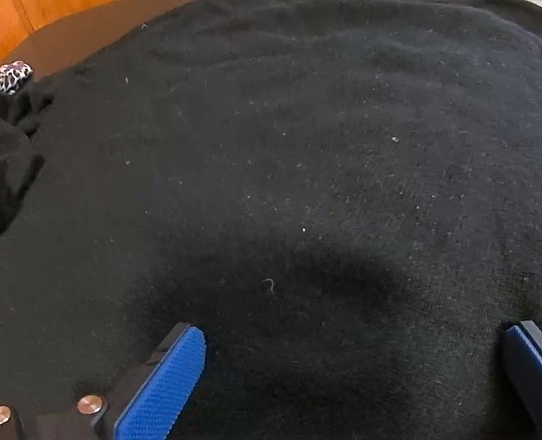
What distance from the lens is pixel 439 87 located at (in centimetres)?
17.0

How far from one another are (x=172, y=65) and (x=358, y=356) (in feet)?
0.762

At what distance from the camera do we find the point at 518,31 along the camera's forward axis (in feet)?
0.620

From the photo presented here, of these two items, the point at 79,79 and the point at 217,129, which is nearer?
the point at 217,129

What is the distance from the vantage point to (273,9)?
0.860ft

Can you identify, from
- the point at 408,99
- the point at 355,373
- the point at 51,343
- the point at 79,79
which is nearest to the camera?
the point at 355,373

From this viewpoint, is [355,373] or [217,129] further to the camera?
[217,129]

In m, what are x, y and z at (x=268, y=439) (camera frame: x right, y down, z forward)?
(-0.004, 0.068, 0.101)

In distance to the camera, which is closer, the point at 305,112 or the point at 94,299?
the point at 94,299

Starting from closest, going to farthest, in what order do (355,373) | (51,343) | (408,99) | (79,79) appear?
(355,373) → (51,343) → (408,99) → (79,79)

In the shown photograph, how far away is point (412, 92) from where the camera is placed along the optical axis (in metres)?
0.171

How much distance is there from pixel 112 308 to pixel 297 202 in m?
0.088

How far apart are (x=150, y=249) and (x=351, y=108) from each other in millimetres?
115

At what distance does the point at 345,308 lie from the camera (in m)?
0.116

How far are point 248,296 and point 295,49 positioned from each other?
16.5cm

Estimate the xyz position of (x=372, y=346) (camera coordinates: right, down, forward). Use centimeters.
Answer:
(3.0, 4.0, 10.7)

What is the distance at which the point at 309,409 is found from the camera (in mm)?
103

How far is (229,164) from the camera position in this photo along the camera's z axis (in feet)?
0.555

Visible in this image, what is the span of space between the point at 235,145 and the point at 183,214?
0.144 feet

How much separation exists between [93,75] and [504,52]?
319 mm

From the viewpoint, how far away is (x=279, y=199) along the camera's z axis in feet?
0.487

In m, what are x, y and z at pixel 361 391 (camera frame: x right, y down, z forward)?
(0.025, 0.052, 0.101)

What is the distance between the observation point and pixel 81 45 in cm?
43.2
